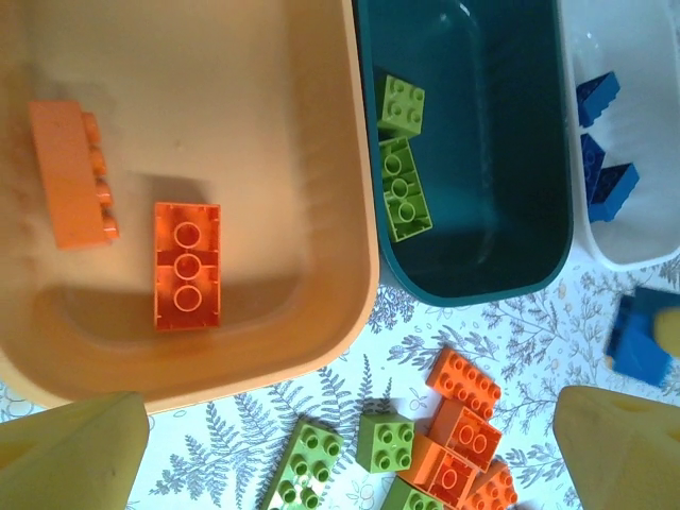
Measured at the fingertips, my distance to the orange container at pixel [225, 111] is twenty centimetres.
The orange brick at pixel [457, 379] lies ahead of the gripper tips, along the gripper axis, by seventeen centimetres.
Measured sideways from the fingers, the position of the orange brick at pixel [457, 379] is eight centimetres to the right.
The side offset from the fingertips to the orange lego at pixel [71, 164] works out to twelve centimetres to the left.
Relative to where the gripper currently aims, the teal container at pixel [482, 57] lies eleven centimetres to the right and seven centimetres up.
